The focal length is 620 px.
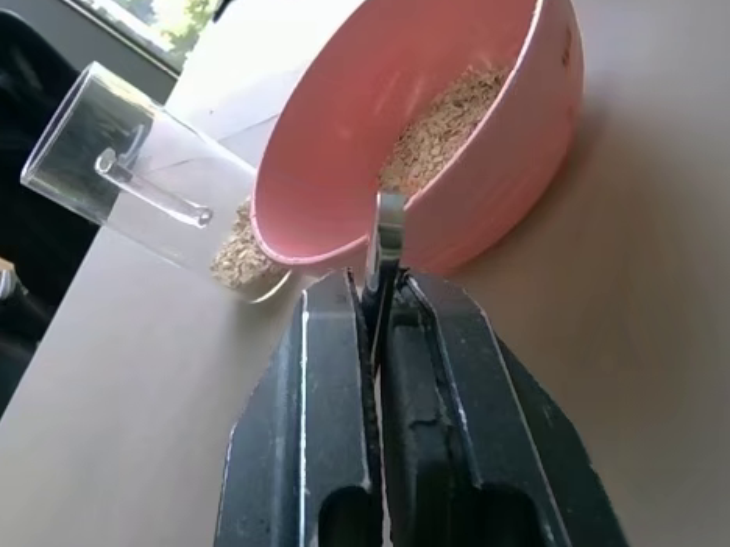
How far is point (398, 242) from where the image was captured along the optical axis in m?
0.078

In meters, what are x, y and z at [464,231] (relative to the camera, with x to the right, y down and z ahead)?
(0.027, -0.012, 0.175)

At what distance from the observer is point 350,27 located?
0.244m

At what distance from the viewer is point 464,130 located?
0.232m

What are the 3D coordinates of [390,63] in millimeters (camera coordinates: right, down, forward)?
(10, -85, 248)

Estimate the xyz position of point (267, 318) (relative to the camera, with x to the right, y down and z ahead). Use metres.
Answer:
(-0.048, 0.023, 0.304)

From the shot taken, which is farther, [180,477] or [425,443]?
[180,477]

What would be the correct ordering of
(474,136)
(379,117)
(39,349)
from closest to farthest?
(474,136) < (379,117) < (39,349)

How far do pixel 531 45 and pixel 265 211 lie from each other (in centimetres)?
12.5

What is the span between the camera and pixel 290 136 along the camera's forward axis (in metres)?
0.257

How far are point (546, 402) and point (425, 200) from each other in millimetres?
95

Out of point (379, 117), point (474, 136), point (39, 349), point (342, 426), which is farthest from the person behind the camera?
point (39, 349)

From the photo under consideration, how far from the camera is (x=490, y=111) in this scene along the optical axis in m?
0.153

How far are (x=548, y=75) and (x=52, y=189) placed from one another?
0.223 meters

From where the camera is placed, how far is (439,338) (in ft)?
0.237

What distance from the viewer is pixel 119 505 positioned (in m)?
0.323

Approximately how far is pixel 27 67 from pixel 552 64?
2.929ft

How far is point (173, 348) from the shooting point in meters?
0.361

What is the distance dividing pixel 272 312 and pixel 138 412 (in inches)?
4.75

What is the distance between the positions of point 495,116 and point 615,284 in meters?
0.056

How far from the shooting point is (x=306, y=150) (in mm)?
259

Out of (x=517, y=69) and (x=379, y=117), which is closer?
(x=517, y=69)

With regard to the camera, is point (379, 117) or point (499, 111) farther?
point (379, 117)
